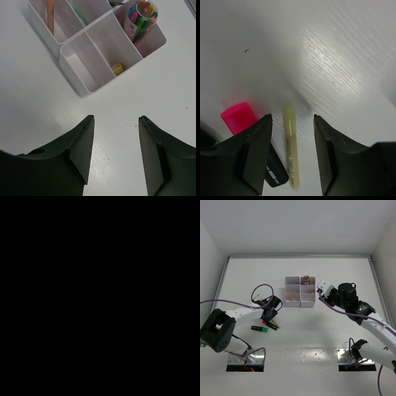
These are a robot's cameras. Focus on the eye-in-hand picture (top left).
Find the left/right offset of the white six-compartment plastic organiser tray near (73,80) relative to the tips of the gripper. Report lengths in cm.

Left by 8.0 cm

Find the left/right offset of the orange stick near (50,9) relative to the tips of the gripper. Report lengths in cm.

Left by 11.3 cm

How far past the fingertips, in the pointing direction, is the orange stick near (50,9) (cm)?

21.8 cm

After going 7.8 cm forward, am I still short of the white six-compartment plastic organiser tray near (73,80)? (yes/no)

Yes

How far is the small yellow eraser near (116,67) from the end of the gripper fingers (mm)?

197 mm

